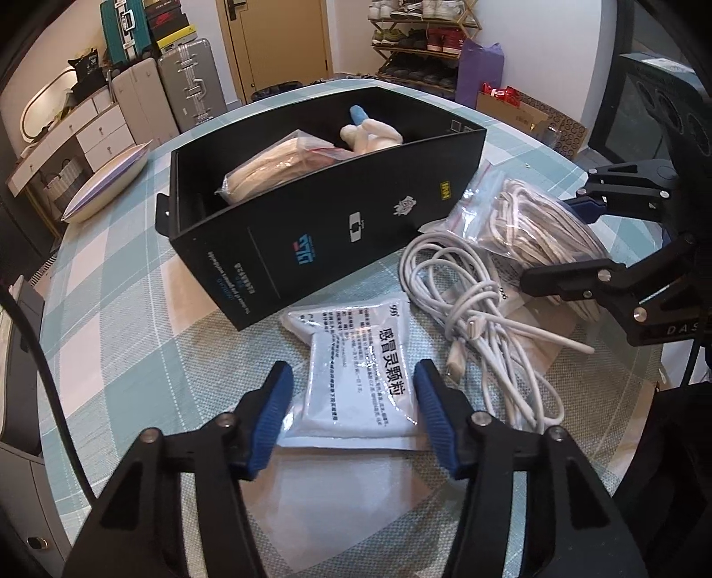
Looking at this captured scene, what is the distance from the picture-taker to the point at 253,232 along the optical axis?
4.13 inches

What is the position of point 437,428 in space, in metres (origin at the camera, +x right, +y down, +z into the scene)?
(0.028, 0.045, 0.081)

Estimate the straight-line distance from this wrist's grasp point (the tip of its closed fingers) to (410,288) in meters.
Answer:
0.053

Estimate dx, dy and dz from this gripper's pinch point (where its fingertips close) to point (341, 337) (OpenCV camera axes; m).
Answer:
(-0.006, -0.014, 0.001)

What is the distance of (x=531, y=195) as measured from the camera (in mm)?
129

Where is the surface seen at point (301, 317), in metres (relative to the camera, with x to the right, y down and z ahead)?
(-0.027, 0.011, 0.139)

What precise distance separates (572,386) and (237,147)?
0.895ft

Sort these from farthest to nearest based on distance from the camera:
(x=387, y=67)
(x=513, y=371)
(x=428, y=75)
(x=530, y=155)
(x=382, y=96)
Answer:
(x=387, y=67) → (x=428, y=75) → (x=530, y=155) → (x=382, y=96) → (x=513, y=371)

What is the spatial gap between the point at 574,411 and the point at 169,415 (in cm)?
22.7

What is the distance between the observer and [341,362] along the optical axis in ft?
0.401

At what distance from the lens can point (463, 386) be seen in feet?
0.401

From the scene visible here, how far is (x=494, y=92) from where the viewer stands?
2.843 feet

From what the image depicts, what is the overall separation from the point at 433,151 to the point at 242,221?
99mm

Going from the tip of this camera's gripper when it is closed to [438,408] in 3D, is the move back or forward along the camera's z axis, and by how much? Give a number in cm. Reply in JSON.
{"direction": "back", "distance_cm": 4.6}

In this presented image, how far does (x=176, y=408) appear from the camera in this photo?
12.0 cm

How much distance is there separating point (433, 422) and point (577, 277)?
100 mm

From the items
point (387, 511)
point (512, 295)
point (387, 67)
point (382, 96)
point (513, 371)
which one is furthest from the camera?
point (387, 67)

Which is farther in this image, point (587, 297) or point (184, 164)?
point (184, 164)

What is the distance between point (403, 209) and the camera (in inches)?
5.74

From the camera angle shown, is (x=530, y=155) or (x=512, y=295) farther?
(x=530, y=155)

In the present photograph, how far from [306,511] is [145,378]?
0.124 metres

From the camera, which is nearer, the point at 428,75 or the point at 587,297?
the point at 587,297

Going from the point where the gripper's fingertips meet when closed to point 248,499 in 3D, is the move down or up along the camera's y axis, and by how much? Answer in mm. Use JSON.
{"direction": "down", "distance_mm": 61}

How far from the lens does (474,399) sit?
0.387 feet

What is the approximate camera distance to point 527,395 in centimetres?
11.5

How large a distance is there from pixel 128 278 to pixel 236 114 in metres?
0.387

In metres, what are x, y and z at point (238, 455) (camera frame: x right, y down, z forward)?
(-0.033, 0.045, 0.063)
